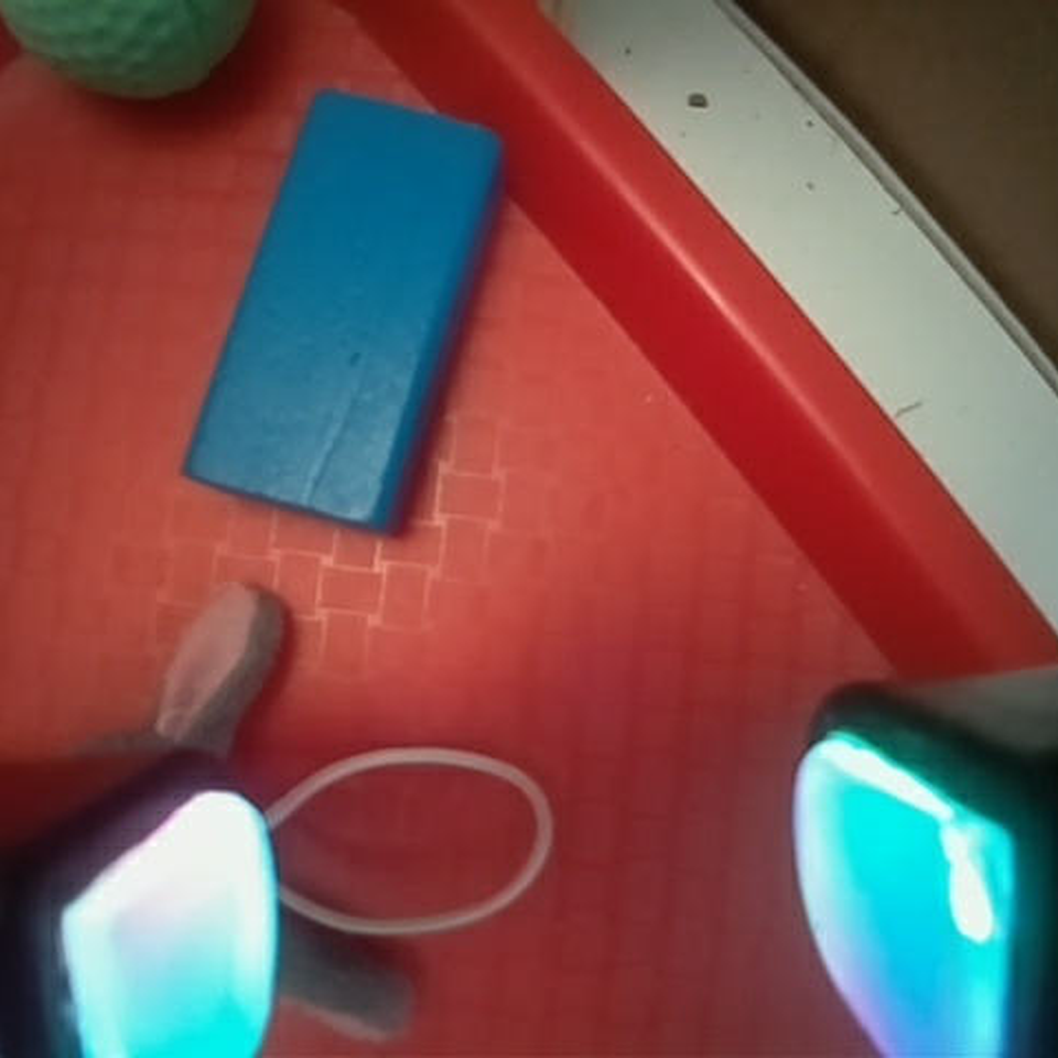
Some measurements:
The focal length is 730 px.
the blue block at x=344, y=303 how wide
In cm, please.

3 centimeters

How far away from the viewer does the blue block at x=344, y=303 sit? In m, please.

0.10 meters

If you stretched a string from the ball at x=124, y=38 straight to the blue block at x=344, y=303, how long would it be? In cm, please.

5 centimeters

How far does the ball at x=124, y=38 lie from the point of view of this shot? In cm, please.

9 centimeters

